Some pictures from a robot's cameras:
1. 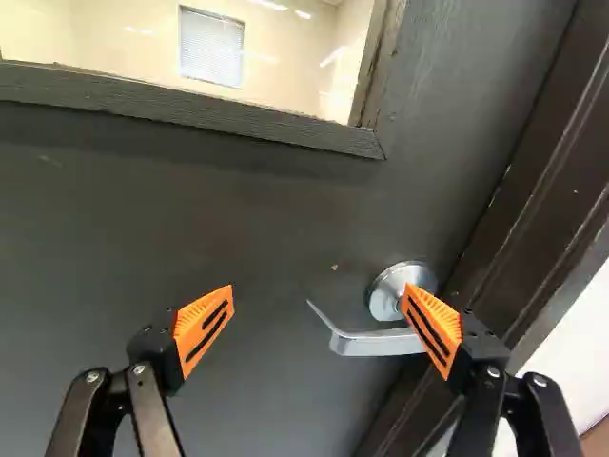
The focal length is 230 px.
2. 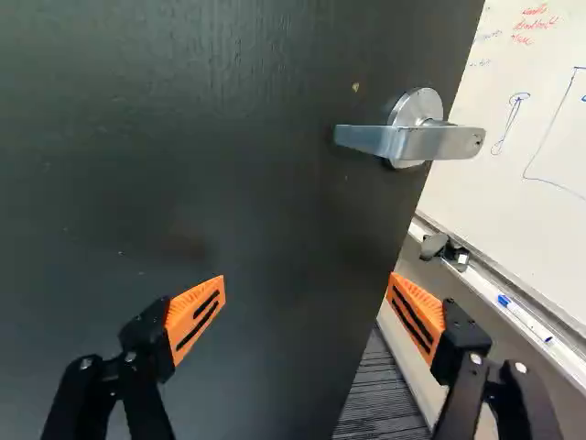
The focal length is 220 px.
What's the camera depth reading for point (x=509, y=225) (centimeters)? 52.0
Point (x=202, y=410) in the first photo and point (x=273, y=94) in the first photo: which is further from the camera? point (x=202, y=410) in the first photo
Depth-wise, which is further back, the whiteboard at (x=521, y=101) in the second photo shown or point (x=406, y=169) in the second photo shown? whiteboard at (x=521, y=101) in the second photo shown
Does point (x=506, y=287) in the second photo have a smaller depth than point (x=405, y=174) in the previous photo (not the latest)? nope
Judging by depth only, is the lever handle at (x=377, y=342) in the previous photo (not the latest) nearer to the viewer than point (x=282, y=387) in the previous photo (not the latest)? yep
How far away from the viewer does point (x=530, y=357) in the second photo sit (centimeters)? 49.9
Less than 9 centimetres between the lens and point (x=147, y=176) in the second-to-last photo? nope
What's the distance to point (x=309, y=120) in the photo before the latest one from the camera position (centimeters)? 16.5
